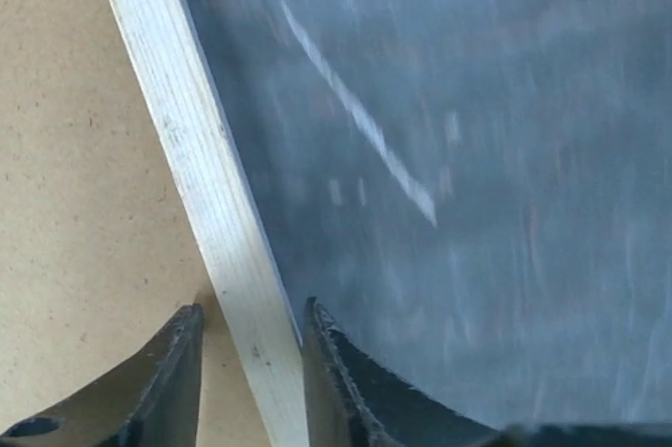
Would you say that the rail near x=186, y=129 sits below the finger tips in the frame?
No.
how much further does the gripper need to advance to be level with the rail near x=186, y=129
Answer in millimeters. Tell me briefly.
34 millimeters more.
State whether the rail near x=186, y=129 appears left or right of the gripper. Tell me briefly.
left
